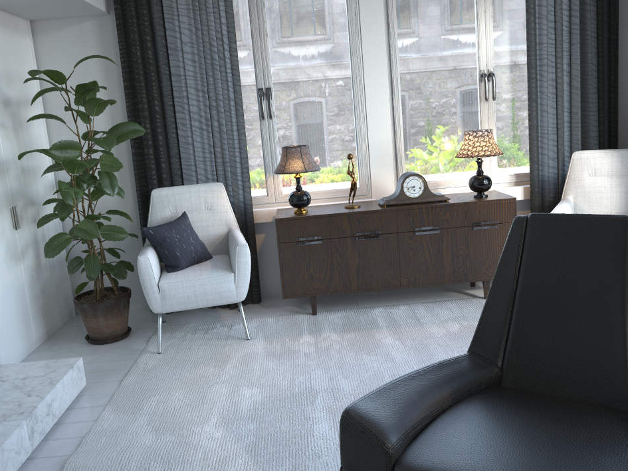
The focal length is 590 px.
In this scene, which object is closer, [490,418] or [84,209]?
[490,418]

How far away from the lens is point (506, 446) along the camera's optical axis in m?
1.37

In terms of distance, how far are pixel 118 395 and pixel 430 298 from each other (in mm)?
1909

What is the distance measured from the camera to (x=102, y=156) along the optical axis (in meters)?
3.05

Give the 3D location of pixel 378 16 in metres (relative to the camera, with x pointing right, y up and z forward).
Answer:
(0.40, 1.37, 3.64)

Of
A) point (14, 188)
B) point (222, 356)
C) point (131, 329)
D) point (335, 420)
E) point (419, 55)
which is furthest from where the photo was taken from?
point (419, 55)

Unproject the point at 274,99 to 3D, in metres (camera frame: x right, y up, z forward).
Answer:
(-0.25, 0.87, 3.74)

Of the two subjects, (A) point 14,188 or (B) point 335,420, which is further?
(A) point 14,188

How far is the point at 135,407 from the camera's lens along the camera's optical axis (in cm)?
254

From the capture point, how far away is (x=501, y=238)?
11.3 feet

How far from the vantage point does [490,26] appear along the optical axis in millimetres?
3663

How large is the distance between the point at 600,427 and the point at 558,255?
48 cm

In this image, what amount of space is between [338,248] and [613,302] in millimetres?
1952

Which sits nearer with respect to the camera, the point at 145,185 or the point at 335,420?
the point at 335,420

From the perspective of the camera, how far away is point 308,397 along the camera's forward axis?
248 cm

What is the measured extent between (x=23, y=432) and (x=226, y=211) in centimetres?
174

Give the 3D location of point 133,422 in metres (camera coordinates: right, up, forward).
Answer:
(-0.73, -0.76, 2.41)

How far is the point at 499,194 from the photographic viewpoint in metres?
3.53

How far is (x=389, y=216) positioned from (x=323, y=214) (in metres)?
0.38

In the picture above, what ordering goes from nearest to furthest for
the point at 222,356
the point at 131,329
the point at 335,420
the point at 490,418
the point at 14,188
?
the point at 490,418 → the point at 335,420 → the point at 222,356 → the point at 14,188 → the point at 131,329

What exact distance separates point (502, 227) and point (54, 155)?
245cm

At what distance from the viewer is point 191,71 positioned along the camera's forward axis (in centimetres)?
354

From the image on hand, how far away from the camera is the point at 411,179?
11.3 ft
